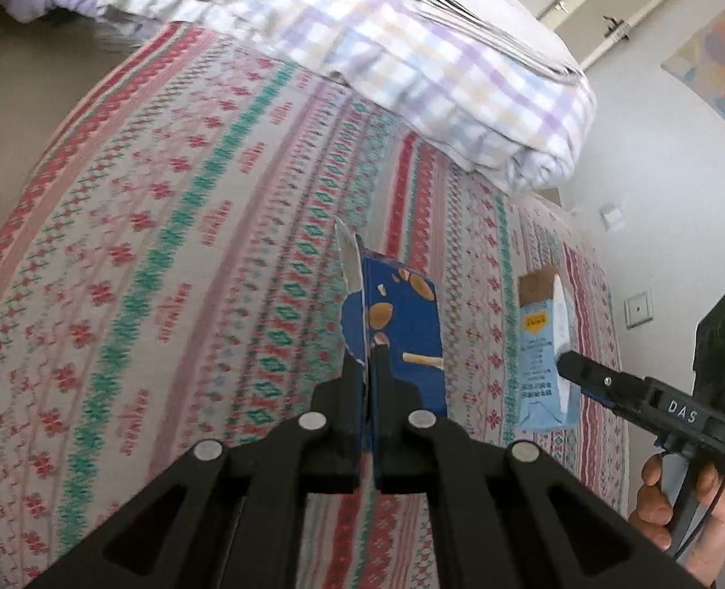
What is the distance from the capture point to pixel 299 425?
0.080 m

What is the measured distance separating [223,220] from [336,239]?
0.088m

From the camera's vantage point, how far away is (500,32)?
24.3 cm

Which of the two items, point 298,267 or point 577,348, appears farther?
point 577,348

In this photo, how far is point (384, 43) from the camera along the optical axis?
0.258 metres

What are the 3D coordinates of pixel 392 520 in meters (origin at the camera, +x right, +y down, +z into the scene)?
(0.020, 0.156, 0.190)

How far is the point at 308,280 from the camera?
23.1 centimetres

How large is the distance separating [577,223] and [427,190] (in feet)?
1.276

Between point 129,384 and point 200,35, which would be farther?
point 200,35

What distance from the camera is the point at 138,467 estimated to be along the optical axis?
13.3 centimetres

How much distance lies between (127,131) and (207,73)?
111 mm

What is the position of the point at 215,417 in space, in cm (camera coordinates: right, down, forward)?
(-8.3, 7.1, 16.8)

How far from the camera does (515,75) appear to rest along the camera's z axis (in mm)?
272

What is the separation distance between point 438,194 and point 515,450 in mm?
317

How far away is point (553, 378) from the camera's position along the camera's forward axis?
0.635 ft

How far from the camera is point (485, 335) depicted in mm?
299

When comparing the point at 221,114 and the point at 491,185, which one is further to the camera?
the point at 491,185

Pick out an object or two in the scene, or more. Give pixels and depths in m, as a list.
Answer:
- patterned bedspread (162, 255): 0.183 m
- dark blue snack box (407, 331): 0.157 m
- folded checked blanket (379, 38): 0.256 m
- light blue milk carton (540, 358): 0.208 m
